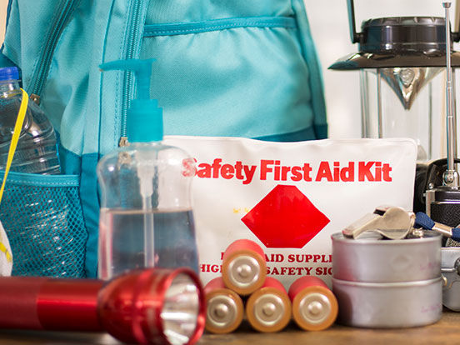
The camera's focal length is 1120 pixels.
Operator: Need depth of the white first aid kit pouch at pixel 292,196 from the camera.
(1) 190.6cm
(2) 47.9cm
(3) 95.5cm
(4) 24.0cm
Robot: 3
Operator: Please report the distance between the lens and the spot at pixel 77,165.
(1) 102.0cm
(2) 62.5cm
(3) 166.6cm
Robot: 1
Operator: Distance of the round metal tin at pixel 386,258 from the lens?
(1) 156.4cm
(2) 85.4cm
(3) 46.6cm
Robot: 2
